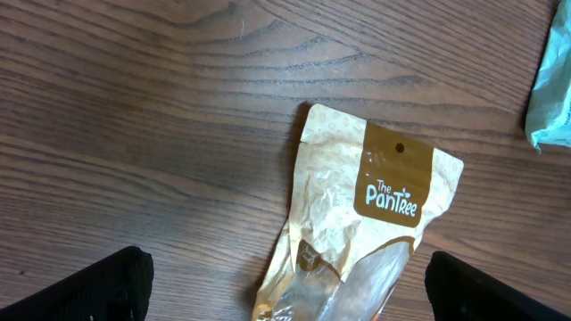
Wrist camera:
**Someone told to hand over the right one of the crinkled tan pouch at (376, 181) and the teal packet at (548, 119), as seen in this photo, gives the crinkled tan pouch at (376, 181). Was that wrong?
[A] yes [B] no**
A

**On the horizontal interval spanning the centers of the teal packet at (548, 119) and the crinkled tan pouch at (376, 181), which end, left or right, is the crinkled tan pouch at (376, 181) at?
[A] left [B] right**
A

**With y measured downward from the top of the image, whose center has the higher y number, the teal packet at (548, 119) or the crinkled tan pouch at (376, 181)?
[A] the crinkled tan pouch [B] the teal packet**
A

